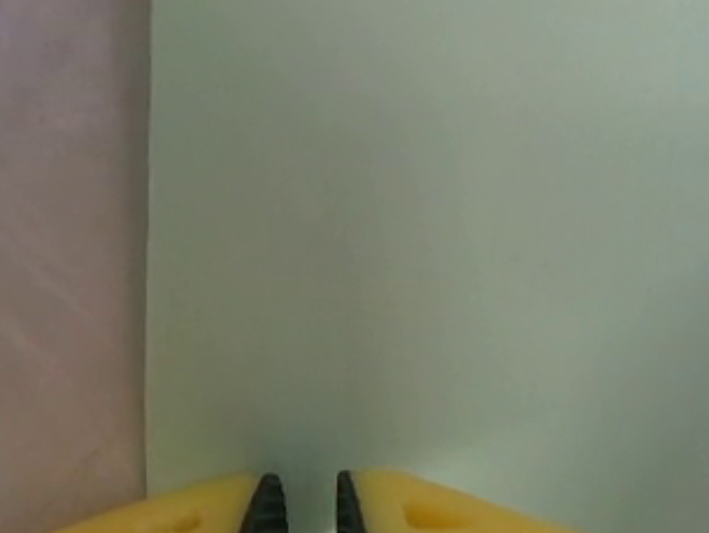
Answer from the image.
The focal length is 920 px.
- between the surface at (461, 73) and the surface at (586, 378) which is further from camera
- Probably the surface at (586, 378).
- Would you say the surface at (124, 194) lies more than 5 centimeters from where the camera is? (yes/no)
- Yes
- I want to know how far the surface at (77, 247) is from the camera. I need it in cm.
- It's 7.3 centimeters away.
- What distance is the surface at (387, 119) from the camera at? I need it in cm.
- It's 8.4 centimeters away.
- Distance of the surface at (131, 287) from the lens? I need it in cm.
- I'd estimate 7.7 centimeters.
